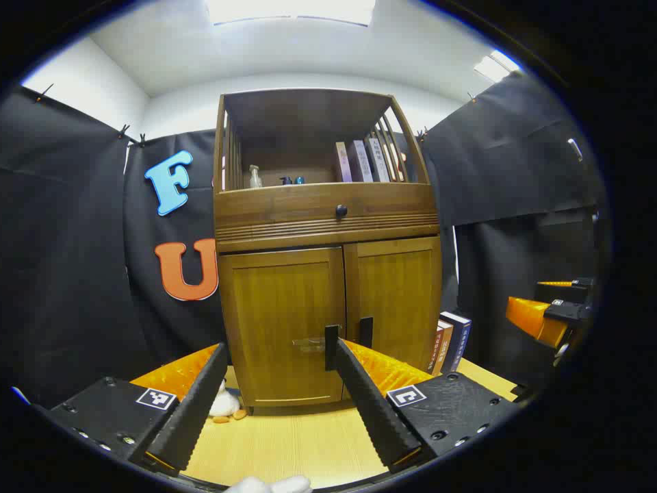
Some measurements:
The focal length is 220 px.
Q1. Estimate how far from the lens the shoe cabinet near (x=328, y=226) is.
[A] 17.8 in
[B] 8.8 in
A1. [A]

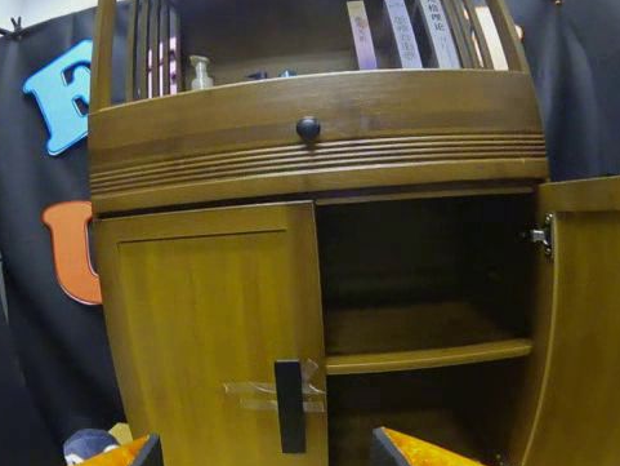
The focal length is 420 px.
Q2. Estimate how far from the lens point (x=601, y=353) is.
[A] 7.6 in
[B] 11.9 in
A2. [B]

